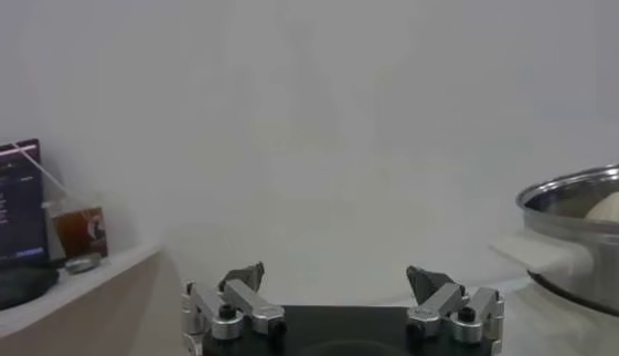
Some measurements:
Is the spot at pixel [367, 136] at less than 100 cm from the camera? Yes
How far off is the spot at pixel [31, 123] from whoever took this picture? 74.8 cm
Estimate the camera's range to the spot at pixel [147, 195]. 74.1 cm
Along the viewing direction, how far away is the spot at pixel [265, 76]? 69.8 cm
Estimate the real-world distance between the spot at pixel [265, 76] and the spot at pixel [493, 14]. 43.6 cm
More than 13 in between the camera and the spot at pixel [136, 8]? Yes
